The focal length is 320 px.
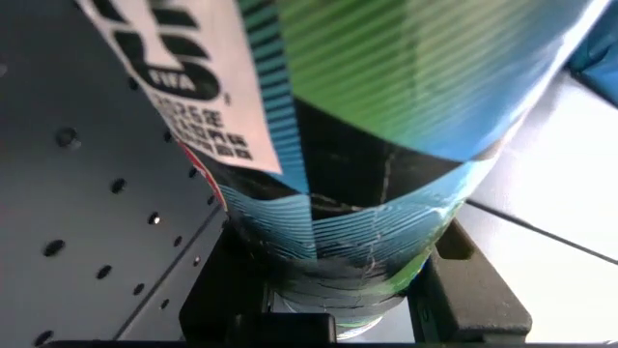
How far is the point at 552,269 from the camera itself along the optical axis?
0.194 m

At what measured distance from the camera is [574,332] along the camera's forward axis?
0.175 meters

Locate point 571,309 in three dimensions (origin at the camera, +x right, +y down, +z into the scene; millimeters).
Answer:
(147, 77, 181)

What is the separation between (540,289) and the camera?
187mm

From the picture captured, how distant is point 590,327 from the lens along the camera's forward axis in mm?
176

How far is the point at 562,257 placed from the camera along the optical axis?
0.198 meters

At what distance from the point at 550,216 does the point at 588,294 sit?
5.1 cm

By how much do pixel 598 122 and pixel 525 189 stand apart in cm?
10.4

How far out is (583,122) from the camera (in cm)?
26.1

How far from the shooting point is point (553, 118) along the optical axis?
0.869 ft

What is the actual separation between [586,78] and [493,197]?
0.168 m

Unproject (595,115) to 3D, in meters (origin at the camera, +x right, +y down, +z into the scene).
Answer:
(0.233, -0.048, 0.266)

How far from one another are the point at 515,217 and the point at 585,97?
152 mm

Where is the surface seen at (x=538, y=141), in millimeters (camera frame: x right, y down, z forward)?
(176, -26, 250)

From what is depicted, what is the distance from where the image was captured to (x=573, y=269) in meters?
0.194

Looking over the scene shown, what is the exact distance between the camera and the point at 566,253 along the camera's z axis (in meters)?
0.200

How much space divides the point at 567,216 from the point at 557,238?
2.1 cm
